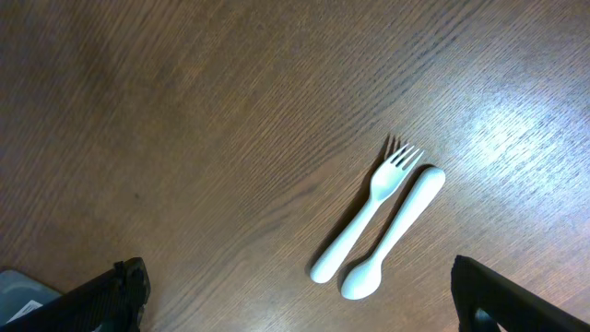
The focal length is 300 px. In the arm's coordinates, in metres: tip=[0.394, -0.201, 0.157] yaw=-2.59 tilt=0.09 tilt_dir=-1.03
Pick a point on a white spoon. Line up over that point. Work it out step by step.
White spoon: at (363, 278)
Spot straight below the gripper: (293, 142)
Error right in the picture ≈ 0.069 m
Error up in the picture ≈ -0.135 m
Picture right, in the arm's axes = (cos(yaw), sin(yaw)) = (cos(-2.59), sin(-2.59)) = (-0.852, -0.524)
Picture up, in the arm's axes = (-sin(yaw), cos(yaw)) = (0.524, -0.852)
Move = error right * picture right + error up * picture up = 0.069 * (-0.852, -0.524) + (-0.135) * (0.524, -0.852) = (-0.130, 0.079) m
New position = tip + move = (0.394, -0.201) + (-0.130, 0.079) = (0.264, -0.122) m
Distance to move = sqrt((-0.130)^2 + 0.079^2) = 0.152 m
Lined up to begin with (within 0.02 m)? 0.152 >= 0.02, so no
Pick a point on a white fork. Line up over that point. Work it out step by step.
White fork: at (390, 174)
Spot straight below the gripper: (293, 142)
Error right in the picture ≈ 0.083 m
Error up in the picture ≈ -0.028 m
Picture right, in the arm's axes = (cos(yaw), sin(yaw)) = (cos(-2.59), sin(-2.59)) = (-0.852, -0.524)
Picture up, in the arm's axes = (-sin(yaw), cos(yaw)) = (0.524, -0.852)
Move = error right * picture right + error up * picture up = 0.083 * (-0.852, -0.524) + (-0.028) * (0.524, -0.852) = (-0.085, -0.020) m
New position = tip + move = (0.394, -0.201) + (-0.085, -0.020) = (0.309, -0.221) m
Distance to move = sqrt((-0.085)^2 + (-0.020)^2) = 0.087 m
Lined up to begin with (within 0.02 m)? 0.087 >= 0.02, so no
